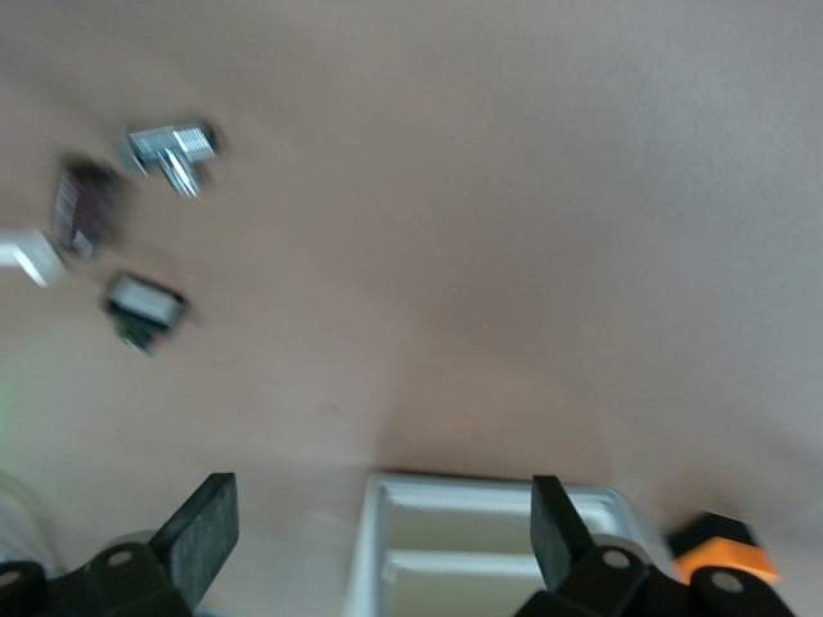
Input: Is the metal fitting located at (171, 147) located at a straight-line distance greater than 60 centimetres from the gripper's fingertips?
Output: no
Input: Would the gripper be moving away from the dark block located at (84, 207) if it shifted to the right?
Output: yes
Input: If the gripper travels 30 centimetres the way it's pointing, do its fingertips pass the point level with the dark block located at (84, 207)?
Output: yes
